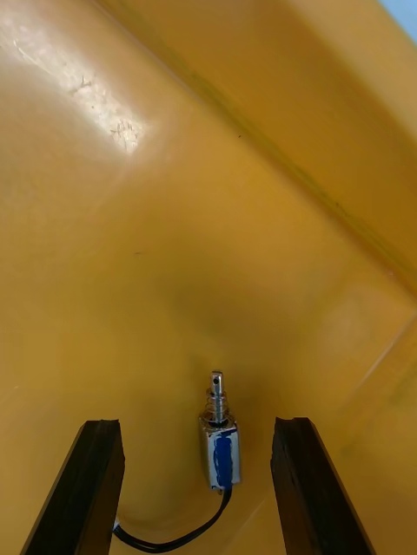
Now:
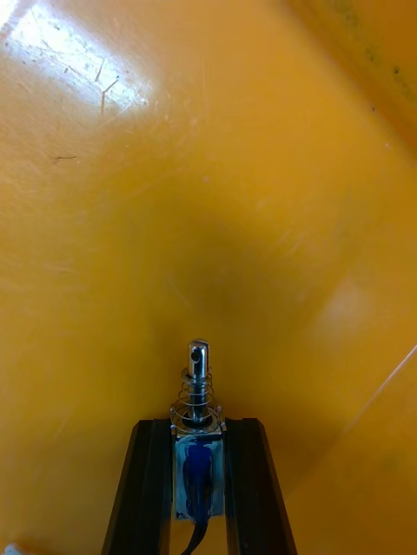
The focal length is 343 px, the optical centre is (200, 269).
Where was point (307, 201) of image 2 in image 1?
[289, 279]
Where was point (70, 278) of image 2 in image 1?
[142, 329]
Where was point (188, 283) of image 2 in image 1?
[214, 331]
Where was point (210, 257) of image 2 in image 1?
[227, 315]
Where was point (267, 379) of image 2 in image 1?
[264, 394]
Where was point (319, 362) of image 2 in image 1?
[300, 383]
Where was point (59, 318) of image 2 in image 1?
[133, 354]
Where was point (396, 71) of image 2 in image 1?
[340, 205]
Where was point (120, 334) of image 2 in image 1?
[170, 363]
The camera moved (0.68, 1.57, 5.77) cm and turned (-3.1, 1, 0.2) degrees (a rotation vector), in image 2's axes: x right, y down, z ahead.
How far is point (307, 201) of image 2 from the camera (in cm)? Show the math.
In image 1: (289, 279)
Lens distortion: small
Without the rotation = (289, 279) rotated by (3.1, -1, -0.2) degrees = (283, 260)
Shift in y = 260 - 201 = 59 px
Pixels from centre = 260 - 269 = -9 px
Depth = (focal length * move down - pixels from centre * move ahead) / shift = (343 * 1.57 - (-9) * 5.77) / 59 = (538.51 - (-51.93)) / 59 = 590.44 / 59 = 10.0 cm
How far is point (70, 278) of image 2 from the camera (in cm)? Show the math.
In image 1: (142, 329)
Lens distortion: small
Without the rotation = (142, 329) rotated by (3.1, -1, -0.2) degrees = (136, 310)
Shift in x = 136 - 70 = 66 px
Pixels from centre = 136 - 200 = -64 px
Depth = (focal length * move right - pixels from centre * move ahead) / shift = (343 * 0.68 - (-64) * 5.77) / 66 = (233.24 - (-369.28)) / 66 = 602.52 / 66 = 9.1 cm
